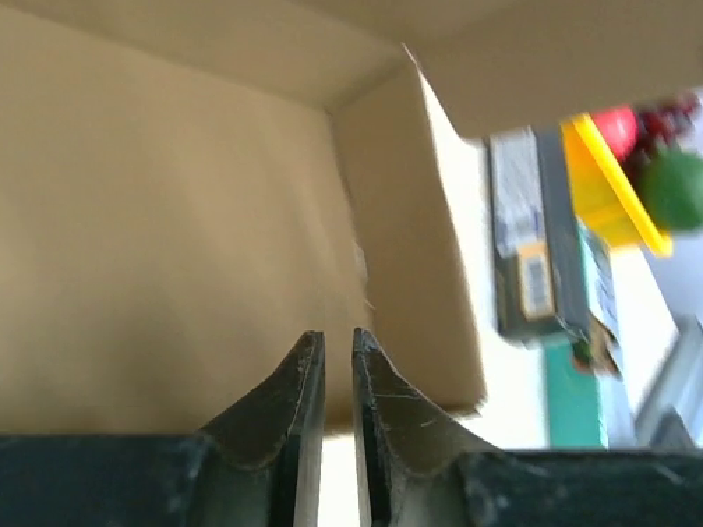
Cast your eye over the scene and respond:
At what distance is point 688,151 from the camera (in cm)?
49.2

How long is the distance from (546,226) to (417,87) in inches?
6.35

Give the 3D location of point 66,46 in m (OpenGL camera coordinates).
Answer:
(-0.123, 0.093, -0.231)

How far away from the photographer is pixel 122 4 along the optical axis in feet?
0.739

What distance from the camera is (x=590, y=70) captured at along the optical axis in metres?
0.234

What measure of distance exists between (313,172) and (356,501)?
0.577ft

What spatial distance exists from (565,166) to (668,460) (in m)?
0.443

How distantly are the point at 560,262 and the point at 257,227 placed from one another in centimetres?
22.3

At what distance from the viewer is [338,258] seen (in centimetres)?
30.3

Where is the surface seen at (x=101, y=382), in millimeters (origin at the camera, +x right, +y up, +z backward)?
(-93, -44, -198)

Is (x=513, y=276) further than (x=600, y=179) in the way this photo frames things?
No

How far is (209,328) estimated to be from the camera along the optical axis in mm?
235

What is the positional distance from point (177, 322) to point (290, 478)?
17.6cm

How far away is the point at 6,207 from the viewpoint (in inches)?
7.64

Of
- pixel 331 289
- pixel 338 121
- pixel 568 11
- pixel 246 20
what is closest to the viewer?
pixel 568 11

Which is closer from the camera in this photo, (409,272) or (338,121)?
(409,272)

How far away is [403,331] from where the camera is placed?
29.3cm

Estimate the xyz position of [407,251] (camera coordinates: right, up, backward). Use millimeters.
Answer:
(30, 6, -294)

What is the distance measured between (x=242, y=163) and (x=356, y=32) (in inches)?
3.32

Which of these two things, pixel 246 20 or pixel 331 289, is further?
pixel 331 289

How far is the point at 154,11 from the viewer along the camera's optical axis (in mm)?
231

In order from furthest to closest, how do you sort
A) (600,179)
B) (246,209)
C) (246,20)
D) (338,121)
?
(600,179), (338,121), (246,209), (246,20)

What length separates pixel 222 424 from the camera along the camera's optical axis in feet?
0.275
